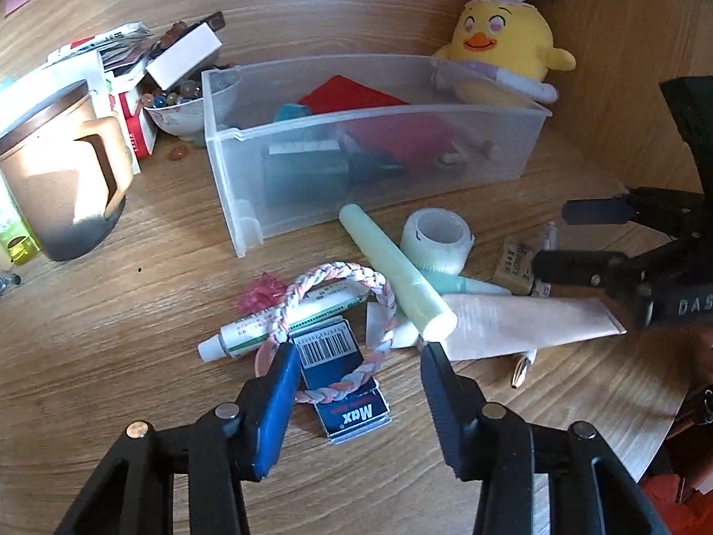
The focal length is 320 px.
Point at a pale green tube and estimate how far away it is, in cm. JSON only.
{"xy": [419, 301], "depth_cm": 12.0}
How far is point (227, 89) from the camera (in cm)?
22.9
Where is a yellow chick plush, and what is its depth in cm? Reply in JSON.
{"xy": [500, 32], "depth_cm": 27.1}
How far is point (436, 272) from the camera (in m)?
0.163
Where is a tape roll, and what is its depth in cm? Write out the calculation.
Pixel: (451, 241)
Opposite edges: (403, 234), (471, 246)
Size in the image = √((471 - 403)² + (246 - 234)²) = 69 px
Real size ≈ 3.8 cm
Depth = focal length × real size / size in the image = 320 × 3.8 / 69 = 17.6 cm
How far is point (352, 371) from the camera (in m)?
0.125
